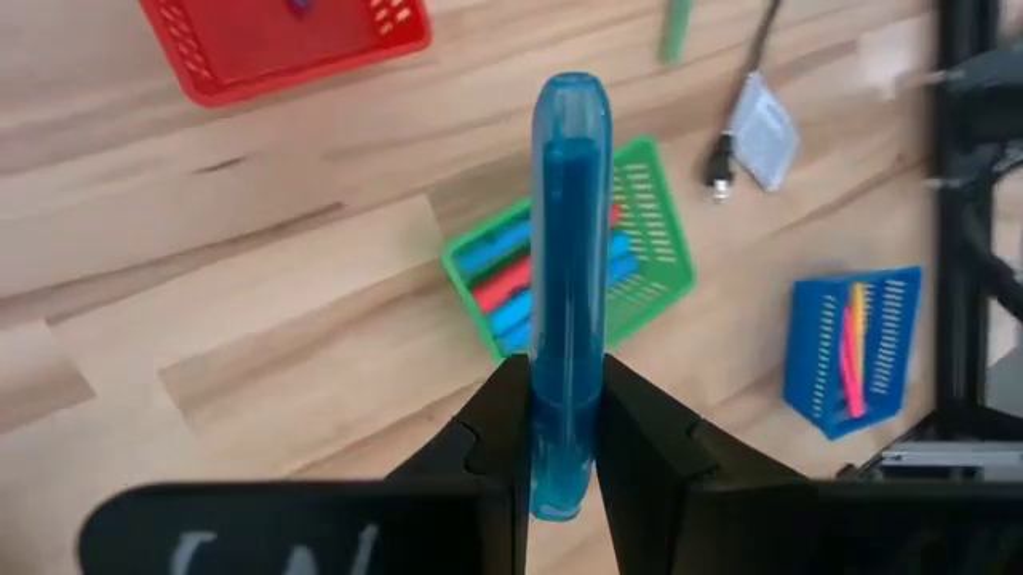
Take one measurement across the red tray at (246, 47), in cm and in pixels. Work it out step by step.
Physical span ≈ 9.9 cm
Edges: (167, 53), (406, 53)
Span in pixels = 406 − 167 = 239 px
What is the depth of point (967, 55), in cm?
50.2
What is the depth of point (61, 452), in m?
0.268
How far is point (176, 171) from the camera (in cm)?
26.4
